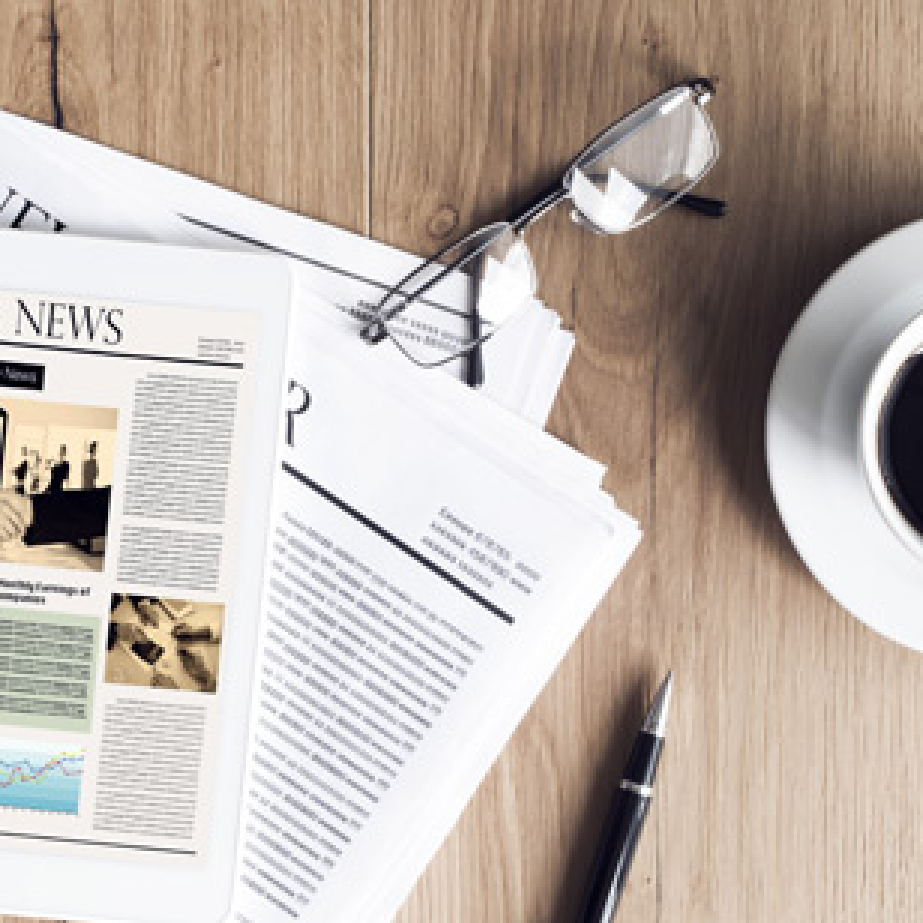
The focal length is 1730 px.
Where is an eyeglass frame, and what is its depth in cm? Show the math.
Pixel: (525, 223)
Edges: (367, 343), (714, 94)
Apparent size = √((714 - 367)² + (343 - 94)²) = 427 px
Physical size ≈ 13.9 cm
Distance from the camera = focal length · physical size / apparent size = 1730 · 13.9 / 427 = 56.3 cm
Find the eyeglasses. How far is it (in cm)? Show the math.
Pixel: (600, 208)
Edges: (373, 343), (714, 94)
Apparent size = √((714 - 373)² + (343 - 94)²) = 422 px
Physical size ≈ 13.6 cm
Distance from the camera = focal length · physical size / apparent size = 1730 · 13.6 / 422 = 55.8 cm
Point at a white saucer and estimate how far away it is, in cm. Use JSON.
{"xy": [840, 388], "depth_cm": 53.5}
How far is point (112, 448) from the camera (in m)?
0.552
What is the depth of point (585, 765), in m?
0.570
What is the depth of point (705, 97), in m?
0.557
